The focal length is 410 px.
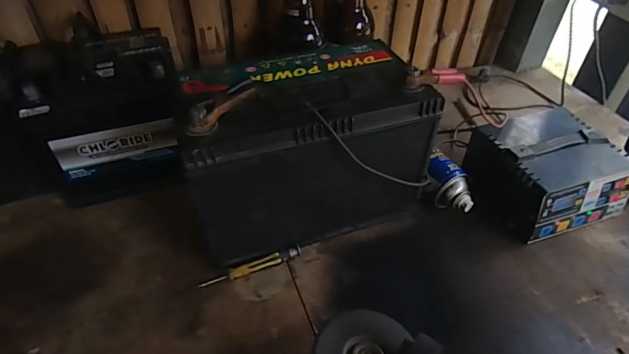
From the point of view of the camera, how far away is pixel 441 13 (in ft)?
2.788

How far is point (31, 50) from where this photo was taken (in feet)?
1.987

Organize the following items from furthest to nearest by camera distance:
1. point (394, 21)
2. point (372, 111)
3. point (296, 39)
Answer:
1. point (394, 21)
2. point (296, 39)
3. point (372, 111)

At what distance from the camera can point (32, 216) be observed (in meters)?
0.610

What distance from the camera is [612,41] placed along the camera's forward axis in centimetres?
83.2

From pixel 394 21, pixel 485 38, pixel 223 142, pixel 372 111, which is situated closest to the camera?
pixel 223 142

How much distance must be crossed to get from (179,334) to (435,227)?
1.207 ft

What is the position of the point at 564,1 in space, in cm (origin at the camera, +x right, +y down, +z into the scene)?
(50.1, -35.1, 81.2)

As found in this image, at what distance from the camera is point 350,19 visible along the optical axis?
700 mm

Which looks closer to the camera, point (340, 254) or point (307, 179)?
point (307, 179)

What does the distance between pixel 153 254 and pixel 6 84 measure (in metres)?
0.290

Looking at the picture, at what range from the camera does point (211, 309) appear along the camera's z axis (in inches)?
19.48

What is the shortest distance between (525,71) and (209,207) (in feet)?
2.672

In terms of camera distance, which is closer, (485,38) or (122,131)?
(122,131)

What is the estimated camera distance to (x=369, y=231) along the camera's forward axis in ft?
1.921

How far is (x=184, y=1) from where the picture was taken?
665 millimetres

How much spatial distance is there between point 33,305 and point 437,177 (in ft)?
1.803

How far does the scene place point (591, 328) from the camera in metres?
0.478

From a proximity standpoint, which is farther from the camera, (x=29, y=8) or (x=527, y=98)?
(x=527, y=98)

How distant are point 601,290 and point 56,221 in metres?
0.763

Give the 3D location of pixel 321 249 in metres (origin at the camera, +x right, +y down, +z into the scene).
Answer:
(0.009, 0.100, 0.559)

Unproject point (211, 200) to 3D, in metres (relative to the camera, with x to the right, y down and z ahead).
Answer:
(-0.113, 0.026, 0.444)

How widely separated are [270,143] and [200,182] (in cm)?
8.5
